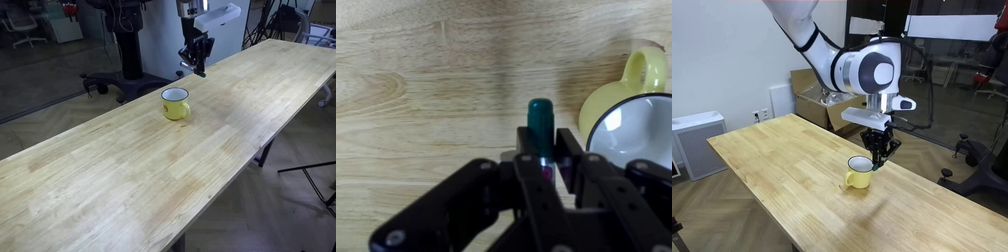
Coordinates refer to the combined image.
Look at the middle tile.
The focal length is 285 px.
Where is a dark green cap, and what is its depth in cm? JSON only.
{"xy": [541, 123], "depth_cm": 17.0}
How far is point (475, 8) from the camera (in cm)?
29.7
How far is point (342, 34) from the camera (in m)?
0.325
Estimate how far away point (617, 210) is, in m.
0.088
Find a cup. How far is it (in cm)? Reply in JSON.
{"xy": [603, 102], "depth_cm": 25.1}
